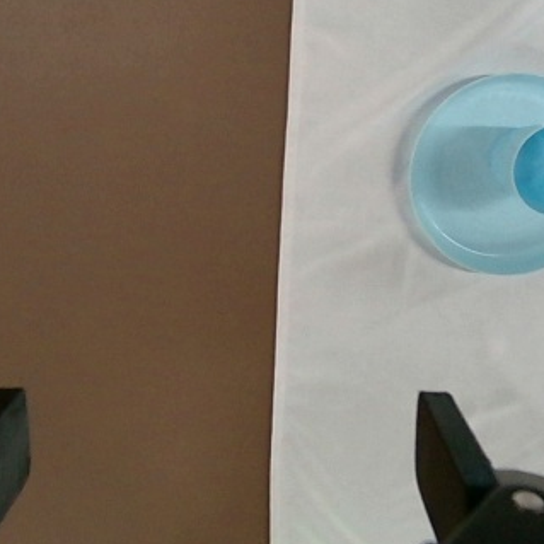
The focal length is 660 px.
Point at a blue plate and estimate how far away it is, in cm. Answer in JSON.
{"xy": [498, 236], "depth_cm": 61.1}
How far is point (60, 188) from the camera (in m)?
0.616
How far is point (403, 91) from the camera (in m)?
0.596
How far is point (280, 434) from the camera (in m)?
0.651
